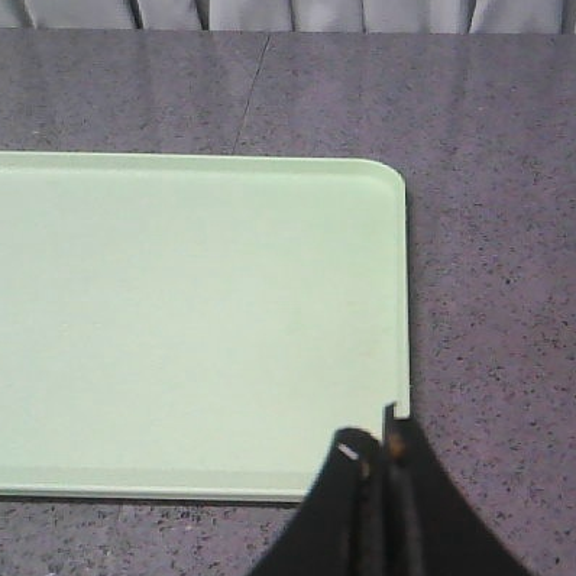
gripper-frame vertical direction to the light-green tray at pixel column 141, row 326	down
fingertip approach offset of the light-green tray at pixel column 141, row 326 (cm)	25.6
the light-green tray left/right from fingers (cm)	12.7 left
